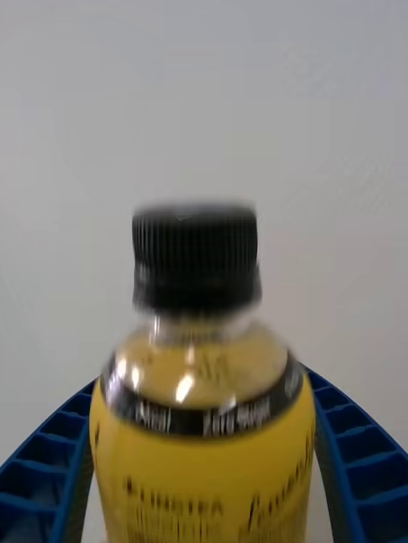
Of the point at [13, 412] and the point at [84, 249], the one in front from the camera's view is the point at [84, 249].
From the lens, the point at [62, 78] is about 10.1 inches away.
The direct distance between the point at [77, 366] and the point at [118, 283] works out to 3.1 inches.
The point at [84, 363] and the point at [13, 412] sit about 4.0 inches from each other.
The point at [83, 356] is at a depth of 10.9 inches.
Looking through the camera, the point at [77, 366] is about 11.0 inches away.
